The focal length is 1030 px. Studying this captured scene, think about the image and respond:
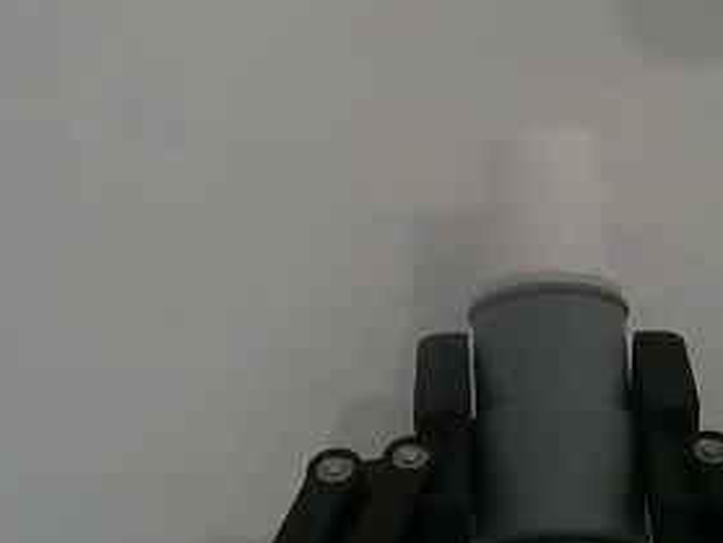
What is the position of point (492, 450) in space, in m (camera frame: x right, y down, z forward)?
(0.019, 0.025, 0.144)

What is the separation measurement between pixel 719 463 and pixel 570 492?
0.021 metres

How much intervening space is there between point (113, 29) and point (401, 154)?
0.072m

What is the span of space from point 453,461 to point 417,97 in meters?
0.091

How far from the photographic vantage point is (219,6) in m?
0.227

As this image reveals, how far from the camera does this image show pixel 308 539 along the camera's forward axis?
0.132 meters

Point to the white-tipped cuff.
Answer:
(550, 429)

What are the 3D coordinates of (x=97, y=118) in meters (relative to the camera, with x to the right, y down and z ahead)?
(-0.054, -0.032, 0.222)

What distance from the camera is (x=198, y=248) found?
20.8 cm

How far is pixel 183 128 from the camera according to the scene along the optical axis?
21.7 centimetres

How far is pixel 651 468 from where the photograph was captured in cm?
14.0

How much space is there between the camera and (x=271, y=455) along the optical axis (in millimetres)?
190

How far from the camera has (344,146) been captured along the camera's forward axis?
0.208 metres

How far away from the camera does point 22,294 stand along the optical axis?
0.212 metres

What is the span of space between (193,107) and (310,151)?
0.027 meters
